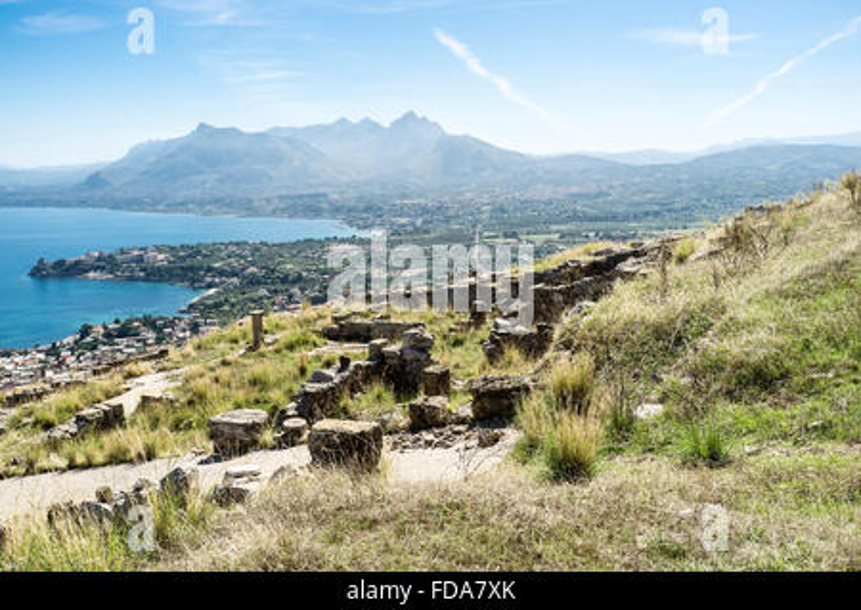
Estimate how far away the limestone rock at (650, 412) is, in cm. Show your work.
Opposite edges: (634, 413), (663, 408)
True span ≈ 37.0 cm
Apparent span = sqrt((663 - 634)^2 + (413 - 408)^2) = 29 px
Focal length ≈ 570 px
Distance from the camera = focal length * true span / apparent span = 570 * 37.0 / 29 = 727.2 cm
